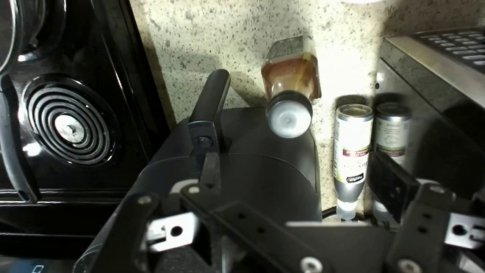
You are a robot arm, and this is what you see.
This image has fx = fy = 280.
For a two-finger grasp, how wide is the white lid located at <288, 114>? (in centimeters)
The real-world width of the white lid located at <288, 114> is close to 3.8 cm.
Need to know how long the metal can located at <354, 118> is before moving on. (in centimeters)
In real life, the metal can located at <354, 118> is about 13.1 cm long.
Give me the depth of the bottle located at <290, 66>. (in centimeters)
The depth of the bottle located at <290, 66> is 29.0 cm.
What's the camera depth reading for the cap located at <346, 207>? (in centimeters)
The camera's distance to the cap located at <346, 207> comes out to 50.1 cm.
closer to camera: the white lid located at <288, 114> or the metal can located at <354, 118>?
Comparing how far the white lid located at <288, 114> and the metal can located at <354, 118> are from the camera, the nearer is the white lid.
